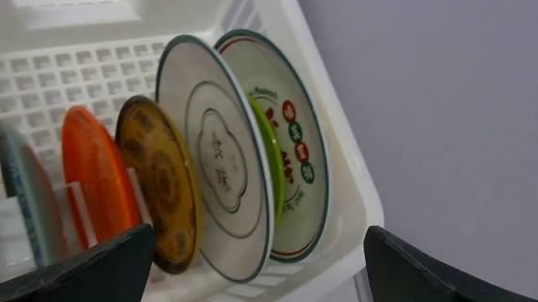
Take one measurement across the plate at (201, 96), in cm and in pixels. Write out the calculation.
Real size ≈ 17.6 cm
Edges: (185, 35), (255, 277)
Apparent size = √((255 - 185)² + (277 - 35)²) = 252 px
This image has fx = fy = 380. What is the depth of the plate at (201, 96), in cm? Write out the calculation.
Depth = focal length · real size / apparent size = 380 · 17.6 / 252 = 26.5 cm
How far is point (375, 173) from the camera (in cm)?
46.6
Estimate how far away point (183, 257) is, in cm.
30.4
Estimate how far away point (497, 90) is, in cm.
32.1
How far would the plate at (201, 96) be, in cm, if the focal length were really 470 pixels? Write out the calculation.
Depth = focal length · real size / apparent size = 470 · 17.6 / 252 = 32.8 cm
